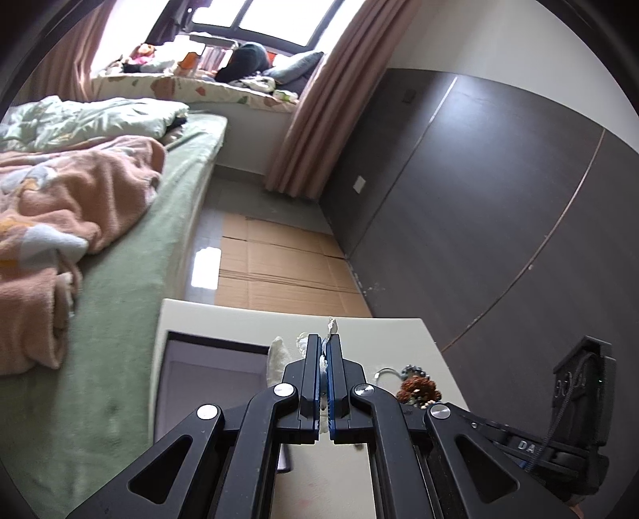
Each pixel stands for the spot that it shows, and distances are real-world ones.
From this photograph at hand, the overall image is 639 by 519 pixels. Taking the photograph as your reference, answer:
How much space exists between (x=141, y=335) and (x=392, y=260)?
0.987 meters

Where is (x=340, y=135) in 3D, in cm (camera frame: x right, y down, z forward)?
(12.6, -92.7, 140.5)

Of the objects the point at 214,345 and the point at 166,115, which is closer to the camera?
the point at 214,345

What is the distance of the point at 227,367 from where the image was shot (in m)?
0.227

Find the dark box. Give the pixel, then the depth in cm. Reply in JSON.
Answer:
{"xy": [208, 371], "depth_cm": 22.1}

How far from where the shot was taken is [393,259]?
1.042m

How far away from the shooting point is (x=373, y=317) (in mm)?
1112

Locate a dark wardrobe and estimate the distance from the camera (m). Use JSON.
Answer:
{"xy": [479, 199], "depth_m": 0.679}

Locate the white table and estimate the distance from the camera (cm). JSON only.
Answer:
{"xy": [239, 319], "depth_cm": 29.2}

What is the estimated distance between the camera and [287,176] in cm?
149.8

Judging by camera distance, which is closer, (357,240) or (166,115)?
(166,115)

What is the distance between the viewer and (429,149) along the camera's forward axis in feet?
2.930

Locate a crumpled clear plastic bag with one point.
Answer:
[331,327]

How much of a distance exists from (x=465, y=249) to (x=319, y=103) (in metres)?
1.166

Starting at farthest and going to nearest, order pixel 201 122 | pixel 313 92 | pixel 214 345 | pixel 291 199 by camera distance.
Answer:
pixel 291 199, pixel 313 92, pixel 201 122, pixel 214 345

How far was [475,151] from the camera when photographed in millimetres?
685

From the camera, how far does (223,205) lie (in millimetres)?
1289

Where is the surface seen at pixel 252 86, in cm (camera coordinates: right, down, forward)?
(-46.4, -127.8, 123.1)

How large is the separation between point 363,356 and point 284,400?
28.3 centimetres

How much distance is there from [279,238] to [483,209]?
981 millimetres

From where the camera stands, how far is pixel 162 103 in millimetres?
571
